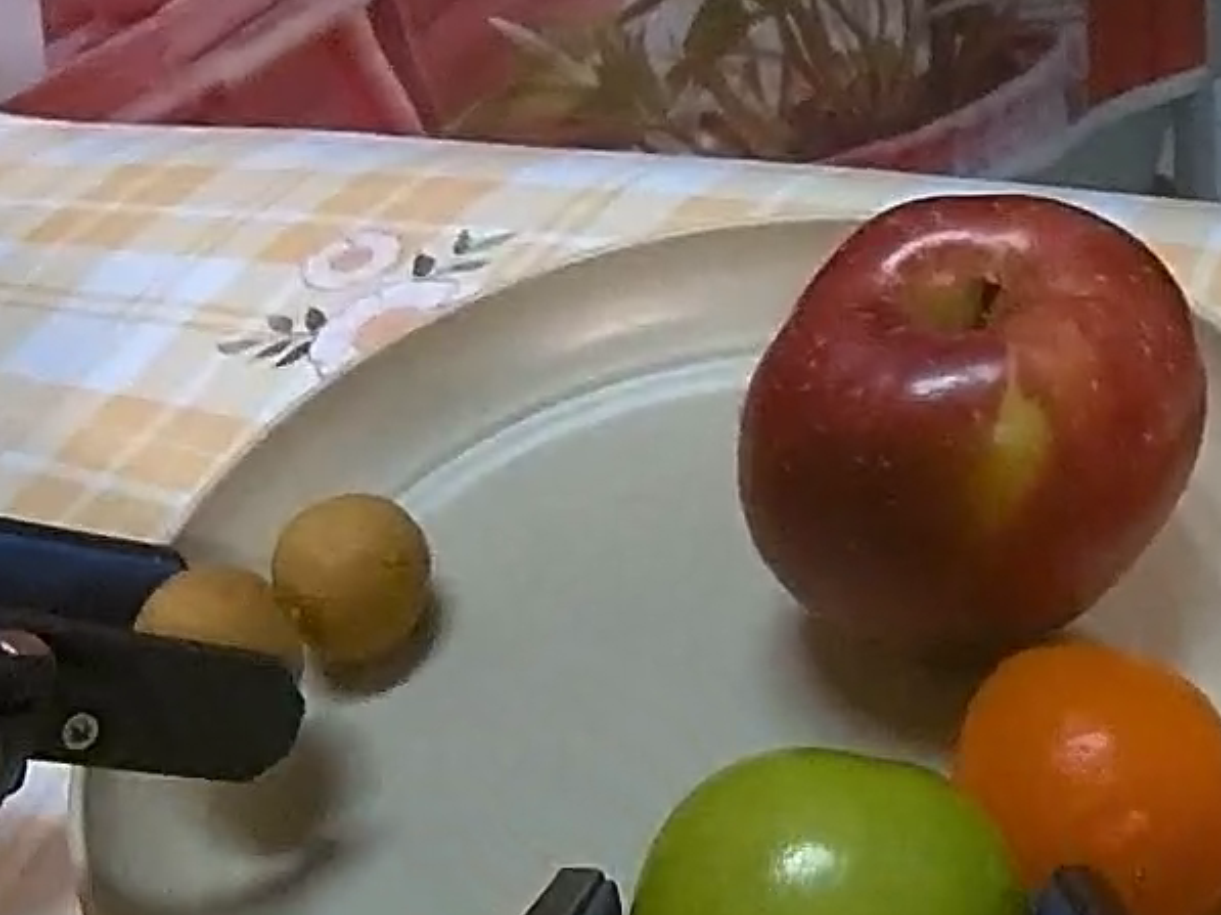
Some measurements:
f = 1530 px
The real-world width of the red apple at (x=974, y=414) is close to 58 mm.
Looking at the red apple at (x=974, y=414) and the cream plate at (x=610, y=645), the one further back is the cream plate.
